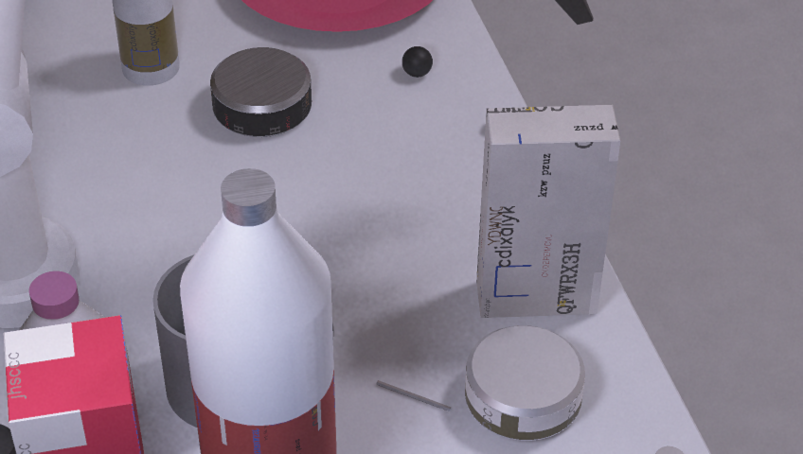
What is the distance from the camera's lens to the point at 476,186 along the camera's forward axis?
137.4cm

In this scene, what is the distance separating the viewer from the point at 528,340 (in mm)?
1211

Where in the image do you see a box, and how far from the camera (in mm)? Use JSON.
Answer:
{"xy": [545, 209], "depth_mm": 1192}

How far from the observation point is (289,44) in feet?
4.924

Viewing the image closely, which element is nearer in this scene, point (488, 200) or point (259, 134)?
point (488, 200)

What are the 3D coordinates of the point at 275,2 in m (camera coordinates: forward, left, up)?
(1.527, 0.115, 0.205)

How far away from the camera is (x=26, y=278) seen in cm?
125.0

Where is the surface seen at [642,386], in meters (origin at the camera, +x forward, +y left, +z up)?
(1.226, -0.176, -0.117)

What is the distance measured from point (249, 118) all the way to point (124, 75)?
0.144 meters

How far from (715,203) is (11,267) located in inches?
63.78

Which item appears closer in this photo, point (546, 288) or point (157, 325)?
point (157, 325)

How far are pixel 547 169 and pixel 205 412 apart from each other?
12.02 inches

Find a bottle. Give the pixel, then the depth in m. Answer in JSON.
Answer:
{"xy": [259, 330], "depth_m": 0.947}

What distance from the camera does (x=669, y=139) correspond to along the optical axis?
108.69 inches

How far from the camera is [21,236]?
122.4cm

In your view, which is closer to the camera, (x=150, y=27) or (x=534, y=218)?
(x=534, y=218)

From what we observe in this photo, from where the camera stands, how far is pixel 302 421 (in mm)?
1014

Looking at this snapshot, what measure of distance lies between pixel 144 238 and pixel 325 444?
0.342 m

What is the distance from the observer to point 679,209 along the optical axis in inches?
104.14
